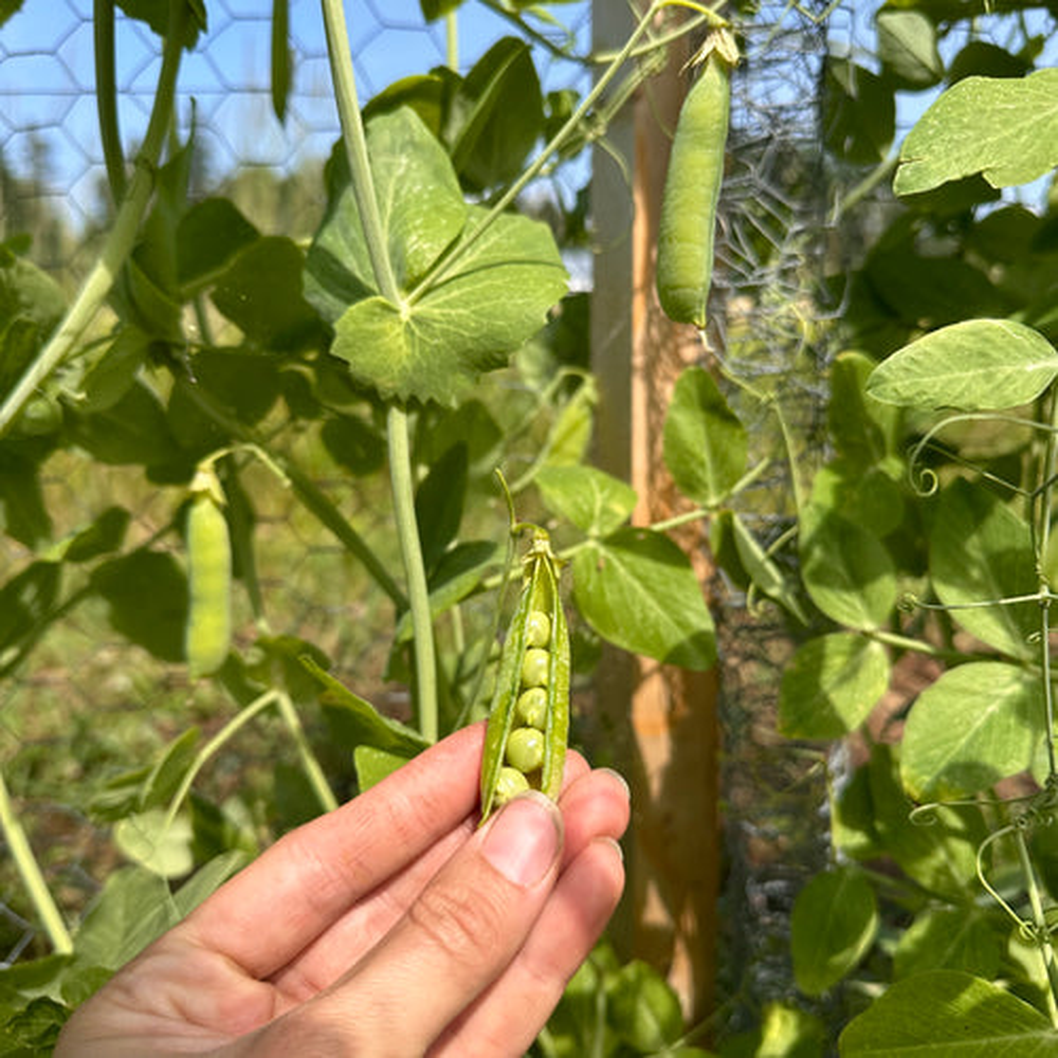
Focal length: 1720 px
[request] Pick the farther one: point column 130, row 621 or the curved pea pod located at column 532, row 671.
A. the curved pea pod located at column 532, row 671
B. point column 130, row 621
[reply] B
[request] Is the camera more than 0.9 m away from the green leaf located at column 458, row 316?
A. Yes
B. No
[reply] B
